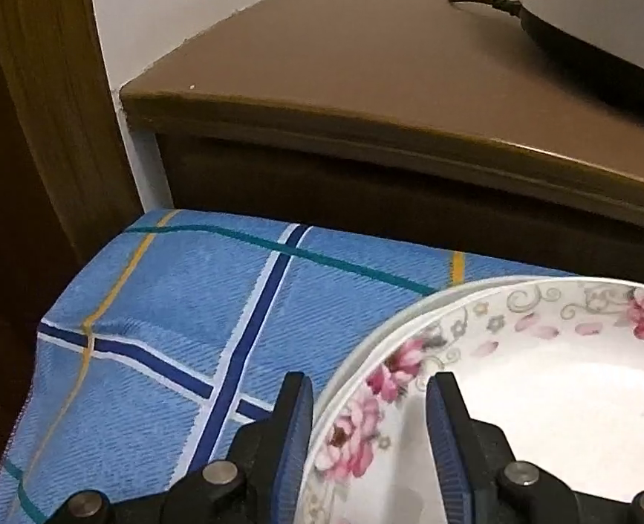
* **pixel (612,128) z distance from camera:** 221 mm
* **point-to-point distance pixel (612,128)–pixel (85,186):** 309 mm
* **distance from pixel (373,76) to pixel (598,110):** 144 mm
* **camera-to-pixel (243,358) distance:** 171 mm
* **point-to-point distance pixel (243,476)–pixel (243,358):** 95 mm
